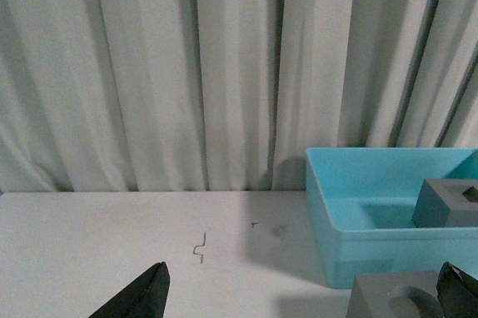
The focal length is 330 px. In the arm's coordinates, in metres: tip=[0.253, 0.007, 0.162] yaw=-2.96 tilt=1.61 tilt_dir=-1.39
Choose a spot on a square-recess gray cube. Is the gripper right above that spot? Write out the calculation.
Square-recess gray cube: pixel (450, 203)
Where the gripper would land: below the image
Offset right in the image ≈ 0.253 m
Offset up in the image ≈ 0.319 m
Image right, in the arm's axes = (cos(yaw), sin(yaw)) = (cos(-2.96), sin(-2.96)) = (-0.984, -0.181)
Image up, in the arm's axes = (-sin(yaw), cos(yaw)) = (0.181, -0.984)
Move = offset right × image right + offset up × image up = 0.253 × (-0.984, -0.181) + 0.319 × (0.181, -0.984) = (-0.191, -0.360) m
Target = tip + move = (0.253, 0.007) + (-0.191, -0.360) = (0.062, -0.353) m
Length of the move = √((-0.191)² + (-0.360)²) = 0.408 m
Lined up (within 0.02 m)? 0.408 ≥ 0.02, so no
